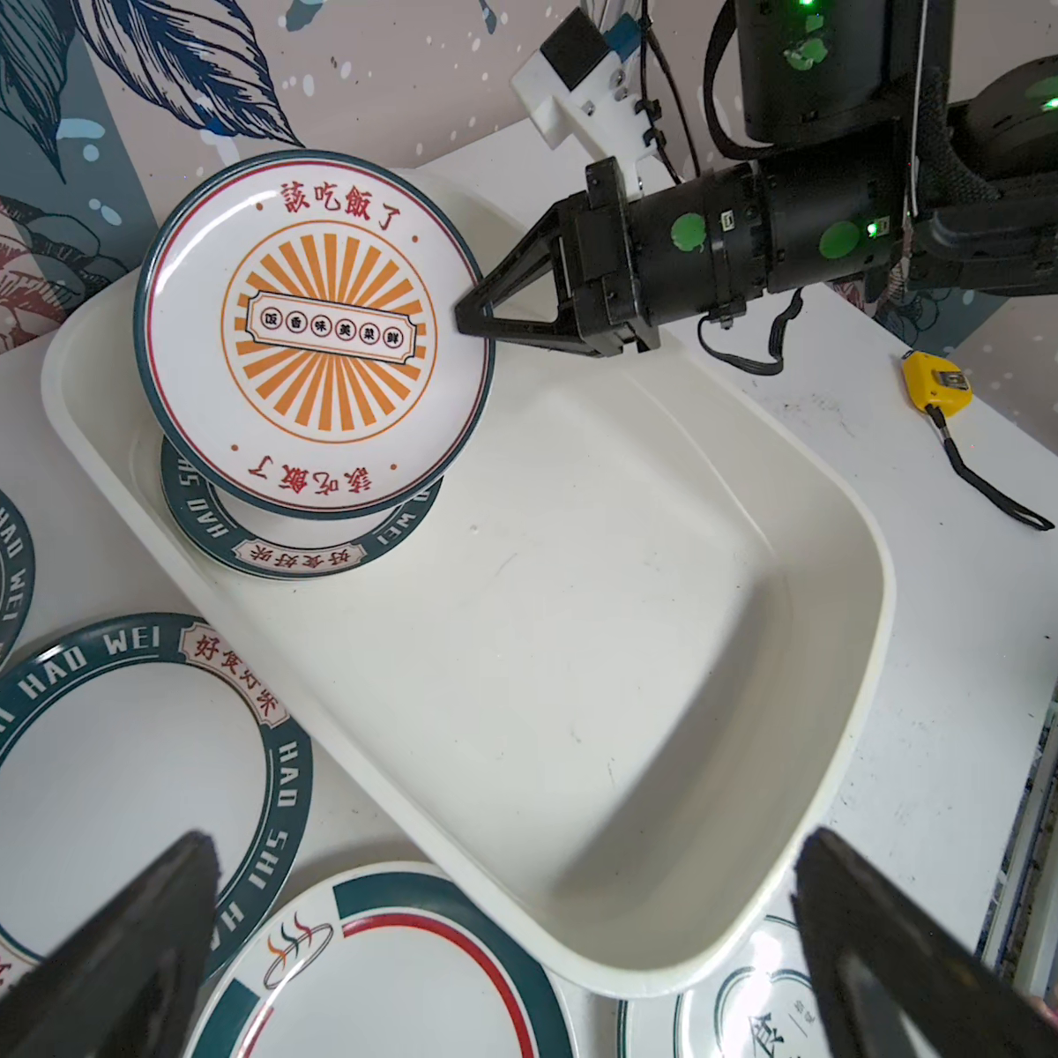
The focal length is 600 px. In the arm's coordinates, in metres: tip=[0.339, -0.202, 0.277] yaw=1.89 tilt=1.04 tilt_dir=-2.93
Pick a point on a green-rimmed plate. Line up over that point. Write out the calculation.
Green-rimmed plate: pixel (130, 740)
Spot straight below the gripper: (419, 899)
Error right in the picture ≈ -0.158 m
Error up in the picture ≈ 0.068 m
Picture right, in the arm's axes = (cos(yaw), sin(yaw)) = (cos(1.89), sin(1.89)) = (-0.314, 0.949)
Picture up, in the arm's axes = (-sin(yaw), cos(yaw)) = (-0.949, -0.314)
Move = error right × picture right + error up × picture up = -0.158 × (-0.314, 0.949) + 0.068 × (-0.949, -0.314) = (-0.015, -0.171) m
Target = tip + move = (0.339, -0.202) + (-0.015, -0.171) = (0.324, -0.373) m
Distance to move = √((-0.015)² + (-0.171)²) = 0.172 m
Lined up already (within 0.02 m)? 0.172 ≥ 0.02, so no
